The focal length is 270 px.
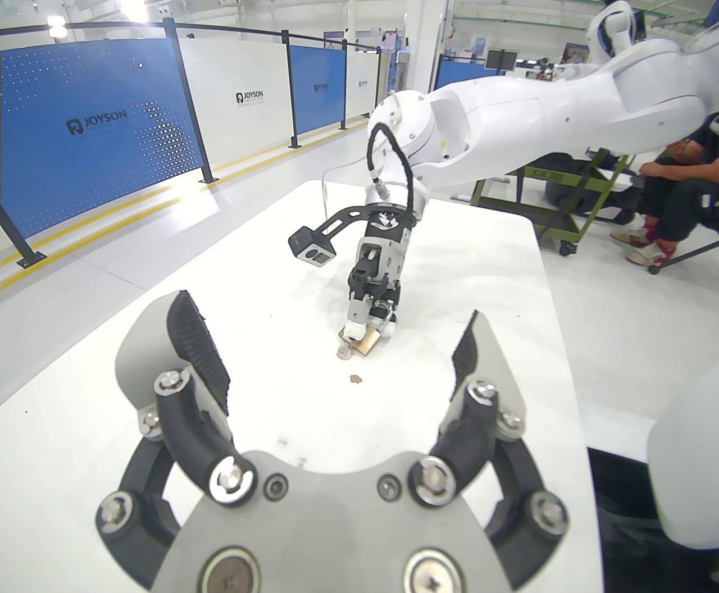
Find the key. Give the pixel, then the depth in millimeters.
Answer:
(342, 354), 331 millimeters

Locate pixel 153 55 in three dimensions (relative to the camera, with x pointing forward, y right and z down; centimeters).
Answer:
(167.9, -128.4, -167.8)

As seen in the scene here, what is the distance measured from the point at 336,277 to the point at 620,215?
2975mm

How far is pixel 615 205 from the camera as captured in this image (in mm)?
1941

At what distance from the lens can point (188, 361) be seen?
87mm

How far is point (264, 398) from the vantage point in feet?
0.93

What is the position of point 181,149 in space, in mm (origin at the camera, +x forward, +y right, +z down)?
(2122, -1299, -1225)

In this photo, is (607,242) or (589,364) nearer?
(589,364)

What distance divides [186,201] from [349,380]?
92.61 inches

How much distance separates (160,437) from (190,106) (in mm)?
2762

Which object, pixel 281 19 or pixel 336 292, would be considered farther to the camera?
pixel 281 19

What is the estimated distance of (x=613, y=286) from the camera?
1510 millimetres

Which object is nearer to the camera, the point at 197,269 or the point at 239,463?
the point at 239,463

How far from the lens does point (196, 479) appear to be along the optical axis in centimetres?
6.2

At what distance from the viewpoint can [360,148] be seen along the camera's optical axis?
3511 millimetres

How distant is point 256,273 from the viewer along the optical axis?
45.0 cm

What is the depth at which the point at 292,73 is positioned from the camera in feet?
9.73

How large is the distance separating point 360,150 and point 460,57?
9.402ft
